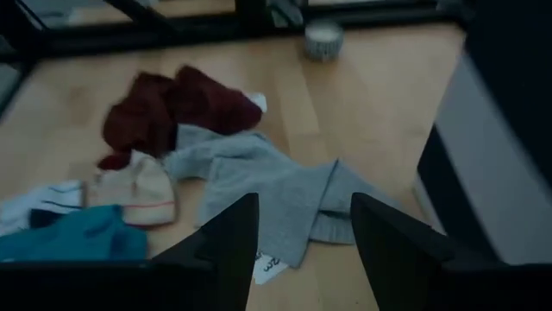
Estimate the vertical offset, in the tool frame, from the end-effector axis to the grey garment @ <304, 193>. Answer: down 6 cm
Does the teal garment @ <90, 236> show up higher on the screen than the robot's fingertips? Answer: no
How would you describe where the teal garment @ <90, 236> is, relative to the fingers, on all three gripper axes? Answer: left 17 cm; down 9 cm; forward 10 cm
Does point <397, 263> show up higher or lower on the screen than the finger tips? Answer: lower
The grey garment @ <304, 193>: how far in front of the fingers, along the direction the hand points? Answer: about 13 cm
